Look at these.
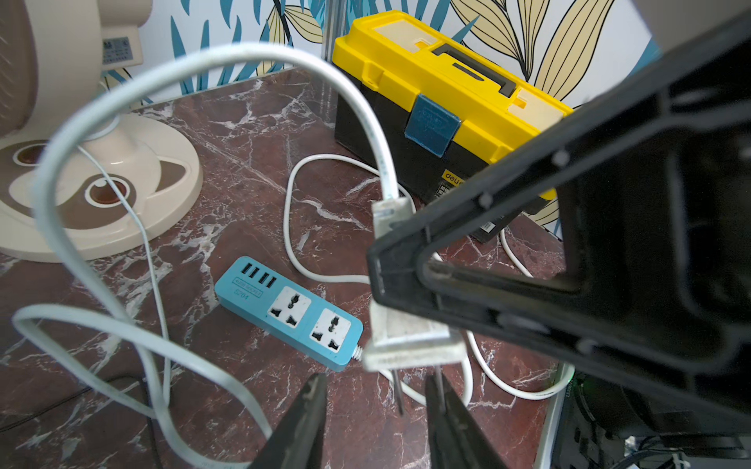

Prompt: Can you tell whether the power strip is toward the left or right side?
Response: left

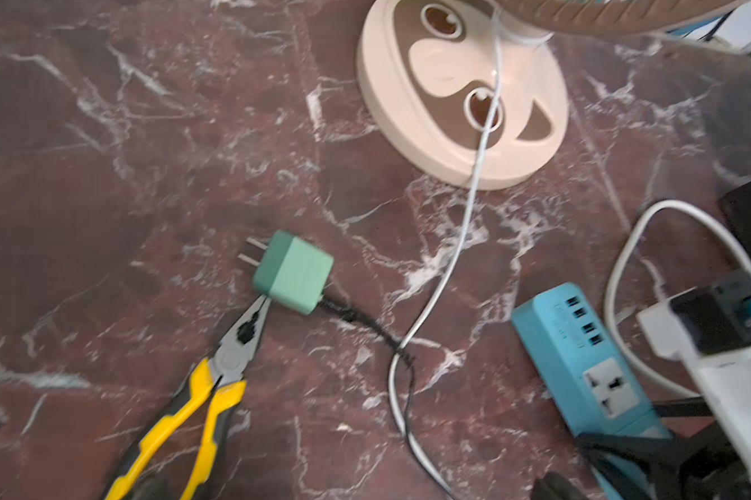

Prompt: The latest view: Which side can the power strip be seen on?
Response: right

